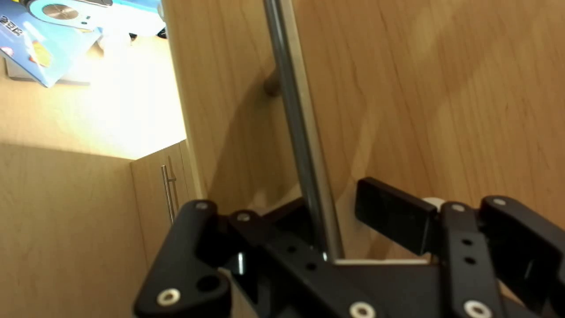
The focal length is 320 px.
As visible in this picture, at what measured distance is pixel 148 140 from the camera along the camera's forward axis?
3.550ft

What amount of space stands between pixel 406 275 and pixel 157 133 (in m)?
1.125

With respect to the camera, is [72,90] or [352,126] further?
[72,90]

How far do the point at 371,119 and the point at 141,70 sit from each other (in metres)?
1.103

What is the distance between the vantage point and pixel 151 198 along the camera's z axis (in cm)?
94.1

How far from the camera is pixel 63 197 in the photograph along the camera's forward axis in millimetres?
890

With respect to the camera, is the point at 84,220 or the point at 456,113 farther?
the point at 84,220

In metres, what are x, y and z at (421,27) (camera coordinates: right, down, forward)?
(0.085, -0.083, 0.203)

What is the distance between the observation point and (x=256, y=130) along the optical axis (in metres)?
0.161

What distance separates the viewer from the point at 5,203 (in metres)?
0.801

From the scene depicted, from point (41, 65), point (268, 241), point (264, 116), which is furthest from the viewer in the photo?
point (41, 65)

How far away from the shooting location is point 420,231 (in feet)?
0.385

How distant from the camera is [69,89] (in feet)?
3.111

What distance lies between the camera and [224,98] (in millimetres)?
158

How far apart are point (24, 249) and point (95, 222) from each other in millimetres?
167

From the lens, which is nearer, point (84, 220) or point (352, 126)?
point (352, 126)

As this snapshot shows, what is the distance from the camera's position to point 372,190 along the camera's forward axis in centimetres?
16.2

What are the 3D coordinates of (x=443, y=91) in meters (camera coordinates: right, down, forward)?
(0.100, -0.043, 0.204)

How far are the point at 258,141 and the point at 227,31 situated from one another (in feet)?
0.189

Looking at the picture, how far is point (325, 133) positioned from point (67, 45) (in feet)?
3.028

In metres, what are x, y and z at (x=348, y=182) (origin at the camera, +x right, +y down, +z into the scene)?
(0.034, 0.012, 0.176)

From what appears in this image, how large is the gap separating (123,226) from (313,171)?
100.6cm

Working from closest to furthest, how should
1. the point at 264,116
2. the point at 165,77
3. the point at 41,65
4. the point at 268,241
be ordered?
the point at 268,241 → the point at 264,116 → the point at 41,65 → the point at 165,77
